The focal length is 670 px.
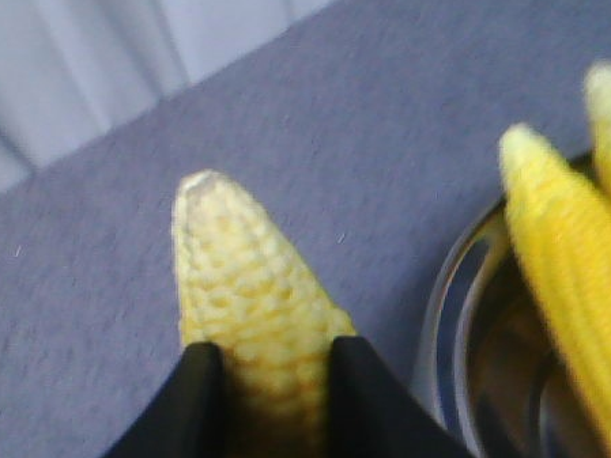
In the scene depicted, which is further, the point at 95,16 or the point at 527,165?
the point at 95,16

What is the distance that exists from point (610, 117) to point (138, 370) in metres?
0.302

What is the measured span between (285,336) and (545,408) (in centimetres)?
28.6

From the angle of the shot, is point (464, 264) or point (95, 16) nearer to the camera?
point (464, 264)

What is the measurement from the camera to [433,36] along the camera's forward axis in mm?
549

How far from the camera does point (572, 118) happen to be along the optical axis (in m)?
0.489

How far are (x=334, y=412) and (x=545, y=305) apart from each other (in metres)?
0.209

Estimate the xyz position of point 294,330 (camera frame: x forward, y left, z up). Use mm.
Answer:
(113, 2, -17)

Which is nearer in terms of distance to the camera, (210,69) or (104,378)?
(104,378)

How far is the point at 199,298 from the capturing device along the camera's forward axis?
0.116 metres

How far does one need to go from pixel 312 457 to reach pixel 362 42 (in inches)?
18.98

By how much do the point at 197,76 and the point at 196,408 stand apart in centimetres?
48.8

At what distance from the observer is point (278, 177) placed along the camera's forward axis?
49.0 cm

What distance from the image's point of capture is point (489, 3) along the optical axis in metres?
0.562

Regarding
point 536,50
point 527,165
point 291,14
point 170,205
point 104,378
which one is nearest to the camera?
point 527,165

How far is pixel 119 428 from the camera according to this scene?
0.408 m

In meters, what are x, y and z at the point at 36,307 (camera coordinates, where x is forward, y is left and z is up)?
(0.456, 0.184, -0.054)

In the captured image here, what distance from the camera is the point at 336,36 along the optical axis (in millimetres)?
562

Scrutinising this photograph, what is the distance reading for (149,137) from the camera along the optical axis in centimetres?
52.5

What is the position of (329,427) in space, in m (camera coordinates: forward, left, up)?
(0.106, -0.004, -0.031)

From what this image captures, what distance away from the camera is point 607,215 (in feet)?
0.911

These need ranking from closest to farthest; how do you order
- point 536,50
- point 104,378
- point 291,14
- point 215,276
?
1. point 215,276
2. point 104,378
3. point 536,50
4. point 291,14
